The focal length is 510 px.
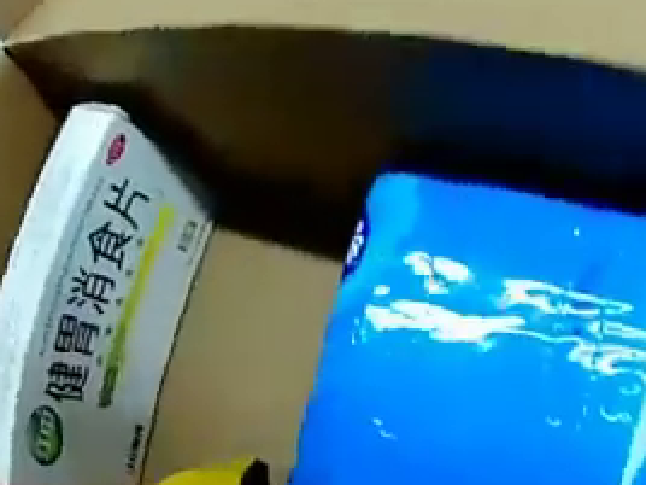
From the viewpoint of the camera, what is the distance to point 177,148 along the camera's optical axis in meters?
0.16

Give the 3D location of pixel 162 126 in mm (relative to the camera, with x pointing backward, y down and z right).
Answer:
(-151, -34, -52)

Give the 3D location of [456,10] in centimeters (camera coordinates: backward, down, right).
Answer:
(-7.6, -3.9, 2.0)

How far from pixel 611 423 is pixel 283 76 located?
92 millimetres

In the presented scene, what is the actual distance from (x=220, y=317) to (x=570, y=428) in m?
0.13

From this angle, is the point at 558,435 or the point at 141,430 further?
the point at 141,430

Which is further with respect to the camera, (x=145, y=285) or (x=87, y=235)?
(x=145, y=285)

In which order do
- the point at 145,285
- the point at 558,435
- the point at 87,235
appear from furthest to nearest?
the point at 145,285
the point at 87,235
the point at 558,435

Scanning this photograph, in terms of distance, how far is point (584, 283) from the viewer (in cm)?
8.3

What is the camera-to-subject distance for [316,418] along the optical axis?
0.313ft

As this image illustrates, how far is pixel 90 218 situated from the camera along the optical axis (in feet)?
0.46

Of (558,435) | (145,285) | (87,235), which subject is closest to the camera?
(558,435)

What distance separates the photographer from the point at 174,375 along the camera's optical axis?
0.18 meters

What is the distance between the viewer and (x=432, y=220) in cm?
10.0

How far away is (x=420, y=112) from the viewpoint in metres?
0.09

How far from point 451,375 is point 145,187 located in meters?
0.11

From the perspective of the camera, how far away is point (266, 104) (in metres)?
0.12

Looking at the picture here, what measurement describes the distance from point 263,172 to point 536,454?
110 millimetres

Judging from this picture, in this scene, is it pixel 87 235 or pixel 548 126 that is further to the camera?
pixel 87 235

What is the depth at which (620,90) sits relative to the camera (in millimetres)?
65

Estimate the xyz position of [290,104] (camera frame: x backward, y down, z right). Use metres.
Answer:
(-0.111, -0.030, -0.008)

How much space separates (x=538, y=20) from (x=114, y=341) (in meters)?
0.15

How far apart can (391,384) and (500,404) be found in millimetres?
20
